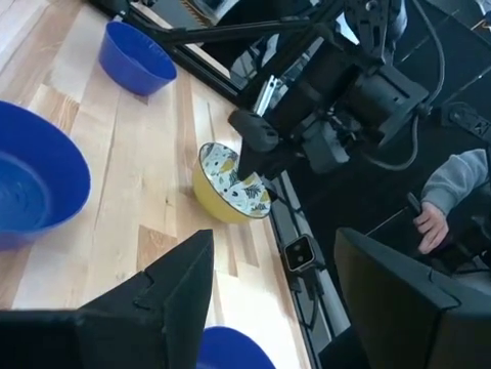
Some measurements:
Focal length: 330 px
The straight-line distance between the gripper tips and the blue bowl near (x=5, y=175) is 0.268 metres.
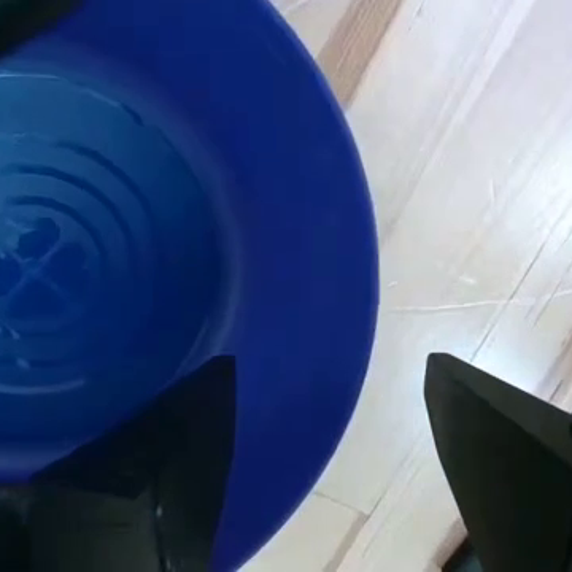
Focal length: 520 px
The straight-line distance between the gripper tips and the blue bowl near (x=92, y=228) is 0.067 metres.
